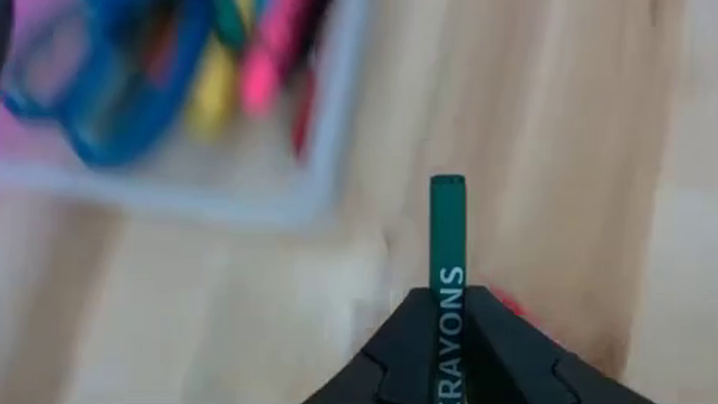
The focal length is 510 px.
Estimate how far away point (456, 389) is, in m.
0.094
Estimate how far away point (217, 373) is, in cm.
16.4
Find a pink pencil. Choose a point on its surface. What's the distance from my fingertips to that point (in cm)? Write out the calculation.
Where the fingertips would meet: at (452, 315), depth ~ 11.0 cm
Pink pencil: at (289, 21), depth ~ 16.1 cm
Ahead = object depth - fingertip depth = 16.1 - 11.0 = 5.1 cm
Right of the fingertips ~ -4.7 cm
Down from the fingertips ~ -8.5 cm
Distance = sqrt(ahead**2 + right**2 + down**2) = sqrt(5.1**2 + (-4.7)**2 + (-8.5)**2) = 11.0 cm
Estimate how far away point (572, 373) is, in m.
0.068
